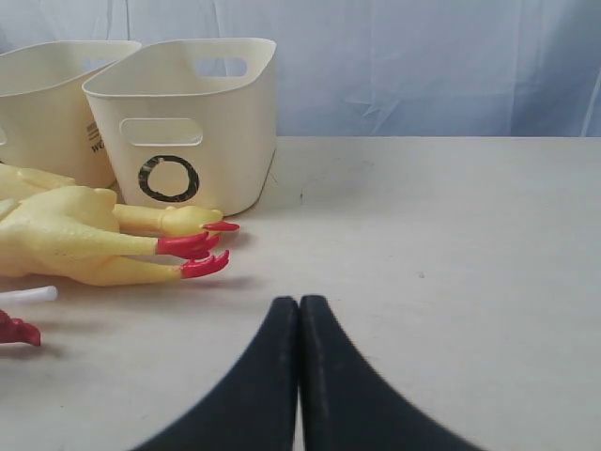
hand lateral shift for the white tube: left 8 inches
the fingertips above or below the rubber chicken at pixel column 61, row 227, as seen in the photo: below
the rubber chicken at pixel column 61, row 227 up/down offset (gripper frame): down 3 inches
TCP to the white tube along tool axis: 9 inches
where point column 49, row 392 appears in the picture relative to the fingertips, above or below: below
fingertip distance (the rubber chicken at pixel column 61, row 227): 13 inches
